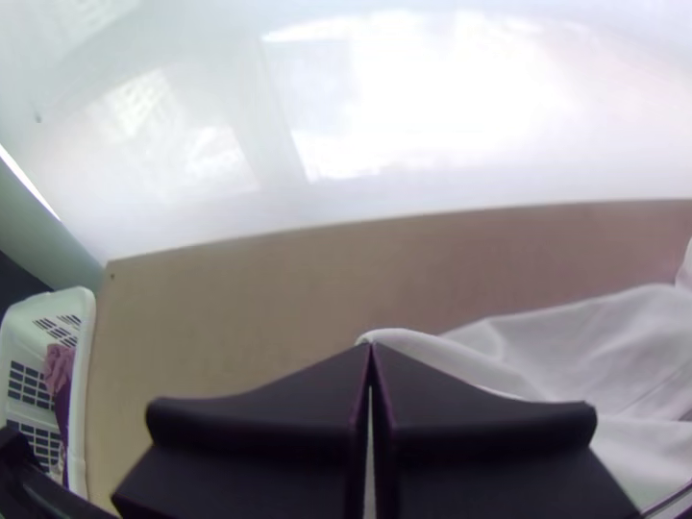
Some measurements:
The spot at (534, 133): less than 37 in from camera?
Yes.
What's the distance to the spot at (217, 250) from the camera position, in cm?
34.7
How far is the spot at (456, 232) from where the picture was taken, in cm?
30.8
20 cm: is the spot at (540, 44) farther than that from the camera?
Yes.
